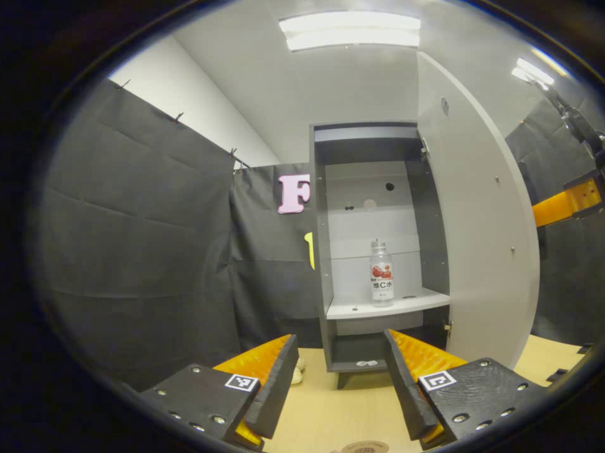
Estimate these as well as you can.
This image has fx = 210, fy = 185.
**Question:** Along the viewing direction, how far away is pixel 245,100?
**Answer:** 2.273 m

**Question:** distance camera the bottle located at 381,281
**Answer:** 0.520 m

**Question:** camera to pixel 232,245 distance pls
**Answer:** 1.347 m

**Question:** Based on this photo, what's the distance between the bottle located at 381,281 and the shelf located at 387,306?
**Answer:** 0.088 m

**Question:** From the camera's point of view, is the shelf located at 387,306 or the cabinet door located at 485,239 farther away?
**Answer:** the shelf

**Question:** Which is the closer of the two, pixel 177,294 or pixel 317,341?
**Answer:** pixel 177,294

